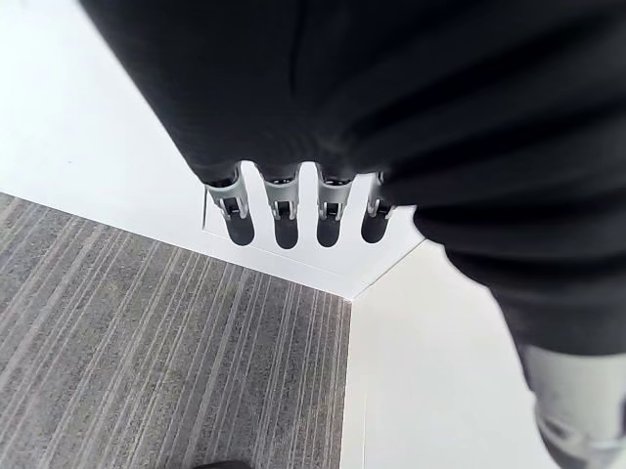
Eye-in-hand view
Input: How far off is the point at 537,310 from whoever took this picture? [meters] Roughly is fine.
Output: Roughly 0.07 m
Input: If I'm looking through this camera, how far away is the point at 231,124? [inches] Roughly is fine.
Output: Roughly 3 in
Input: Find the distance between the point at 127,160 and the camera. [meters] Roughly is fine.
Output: Roughly 0.47 m
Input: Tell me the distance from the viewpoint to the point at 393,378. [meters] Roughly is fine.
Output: Roughly 0.50 m
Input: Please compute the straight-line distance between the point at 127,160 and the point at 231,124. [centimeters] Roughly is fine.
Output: Roughly 49 cm
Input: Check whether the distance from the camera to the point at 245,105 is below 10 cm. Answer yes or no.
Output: Yes
